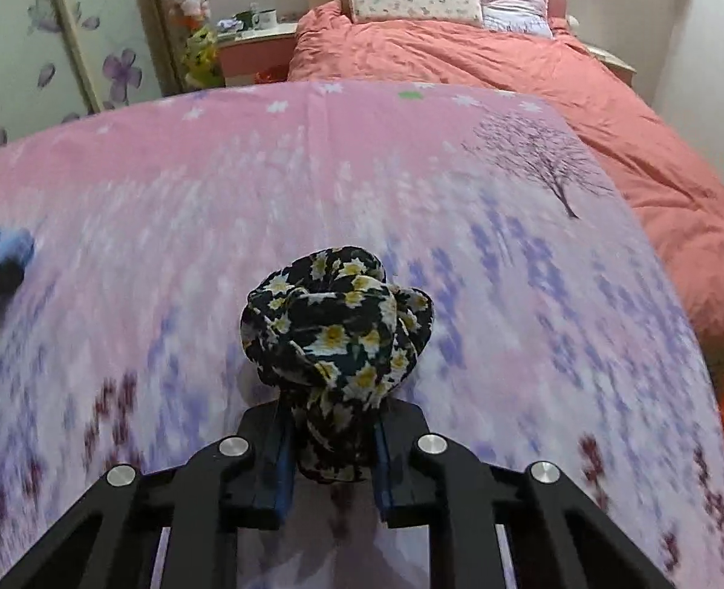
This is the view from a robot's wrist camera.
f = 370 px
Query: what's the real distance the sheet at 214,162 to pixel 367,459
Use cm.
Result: 21.3 centimetres
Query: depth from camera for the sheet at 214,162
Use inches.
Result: 8.9 inches
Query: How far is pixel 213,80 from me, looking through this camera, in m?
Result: 1.694 metres
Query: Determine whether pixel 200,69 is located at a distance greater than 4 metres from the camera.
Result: nope
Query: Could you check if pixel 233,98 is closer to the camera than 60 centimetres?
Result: yep
